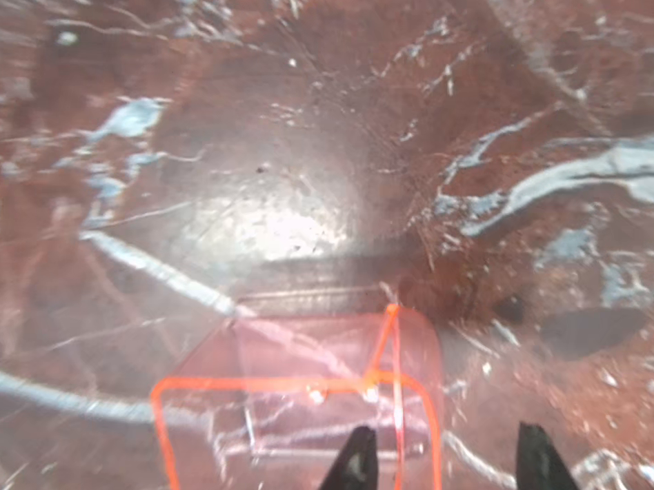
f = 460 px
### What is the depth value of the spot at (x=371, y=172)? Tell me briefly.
Somewhere near 0.095 metres.

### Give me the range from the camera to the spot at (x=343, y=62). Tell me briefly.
Roughly 0.089 metres.

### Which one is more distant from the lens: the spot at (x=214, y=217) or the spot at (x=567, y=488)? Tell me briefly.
Probably the spot at (x=214, y=217).

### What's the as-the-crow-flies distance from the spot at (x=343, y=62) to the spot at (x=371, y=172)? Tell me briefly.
Close to 0.021 metres.

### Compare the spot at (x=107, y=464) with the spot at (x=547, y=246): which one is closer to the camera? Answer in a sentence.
The spot at (x=547, y=246) is the nearer one.

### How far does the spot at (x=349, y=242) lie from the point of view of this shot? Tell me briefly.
Maybe 0.103 metres.

